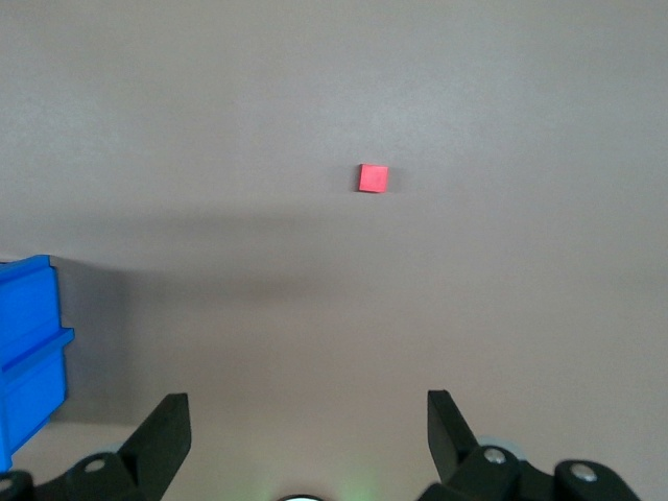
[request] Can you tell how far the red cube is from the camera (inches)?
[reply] Seen from the camera, the red cube lies at a depth of 21.6 inches.
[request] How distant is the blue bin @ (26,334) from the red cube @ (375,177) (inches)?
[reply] The distance separating the red cube and the blue bin is roughly 20.3 inches.
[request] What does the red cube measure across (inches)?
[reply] The real width of the red cube is roughly 1.6 inches.
